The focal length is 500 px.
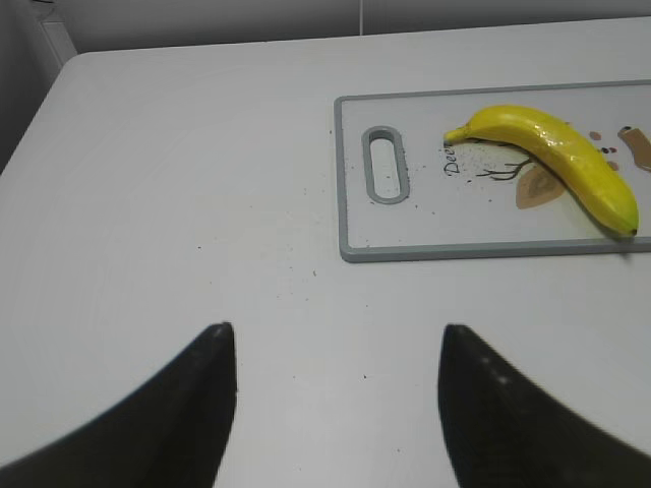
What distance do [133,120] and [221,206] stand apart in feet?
0.58

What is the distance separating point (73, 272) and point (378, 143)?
306 mm

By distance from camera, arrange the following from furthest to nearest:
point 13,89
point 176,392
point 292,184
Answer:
1. point 13,89
2. point 292,184
3. point 176,392

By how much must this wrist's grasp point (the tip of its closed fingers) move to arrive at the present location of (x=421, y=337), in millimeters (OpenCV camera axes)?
(66, 48, 251)

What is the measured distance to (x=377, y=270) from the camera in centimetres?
41.2

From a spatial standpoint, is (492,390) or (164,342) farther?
(164,342)

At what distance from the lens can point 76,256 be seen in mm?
437

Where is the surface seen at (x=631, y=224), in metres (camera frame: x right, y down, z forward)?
(0.235, -0.003, 0.391)

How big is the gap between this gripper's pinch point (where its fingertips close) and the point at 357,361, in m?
0.25

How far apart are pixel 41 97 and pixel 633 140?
0.75 meters

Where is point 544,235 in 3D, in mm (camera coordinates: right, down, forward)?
(180, 6, 419)

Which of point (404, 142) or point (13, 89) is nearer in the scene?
point (404, 142)

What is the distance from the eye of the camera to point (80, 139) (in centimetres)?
54.0

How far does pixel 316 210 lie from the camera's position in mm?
457

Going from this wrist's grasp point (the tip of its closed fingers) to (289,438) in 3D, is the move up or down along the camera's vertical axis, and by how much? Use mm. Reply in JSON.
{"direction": "down", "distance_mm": 106}

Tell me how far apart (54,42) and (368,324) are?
0.61 meters

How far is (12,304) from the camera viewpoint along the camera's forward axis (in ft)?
1.34

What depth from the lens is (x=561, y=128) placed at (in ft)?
1.49

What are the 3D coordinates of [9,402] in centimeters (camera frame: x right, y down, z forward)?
(-22.6, 12.3, 35.6)

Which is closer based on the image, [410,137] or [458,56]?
[410,137]

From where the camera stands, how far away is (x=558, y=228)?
1.390 feet

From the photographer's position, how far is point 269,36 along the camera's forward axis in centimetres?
69.2

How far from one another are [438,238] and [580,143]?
0.15 meters

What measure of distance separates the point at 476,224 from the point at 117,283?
30.7 centimetres

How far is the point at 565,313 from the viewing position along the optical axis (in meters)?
0.38

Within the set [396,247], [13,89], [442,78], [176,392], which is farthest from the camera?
[13,89]

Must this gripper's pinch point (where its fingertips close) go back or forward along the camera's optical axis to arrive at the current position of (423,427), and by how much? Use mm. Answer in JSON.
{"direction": "forward", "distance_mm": 210}
